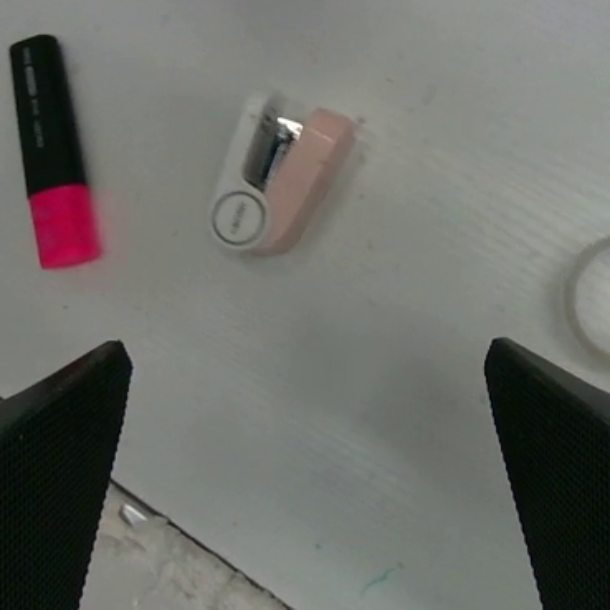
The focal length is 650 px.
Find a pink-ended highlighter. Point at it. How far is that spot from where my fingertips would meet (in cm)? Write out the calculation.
Where the fingertips would meet: pixel (307, 341), depth ~ 14.9 cm
Pink-ended highlighter: pixel (57, 182), depth ~ 27.7 cm
Forward = object depth - fingertip depth = 27.7 - 14.9 = 12.8 cm
Right of the fingertips ~ -10.8 cm
Down from the fingertips ~ -5.2 cm
Straight-line distance = sqrt(forward**2 + right**2 + down**2) = sqrt(12.8**2 + (-10.8)**2 + (-5.2)**2) = 17.5 cm
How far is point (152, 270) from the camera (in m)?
0.284
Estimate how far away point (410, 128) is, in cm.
26.6
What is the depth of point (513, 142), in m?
0.257
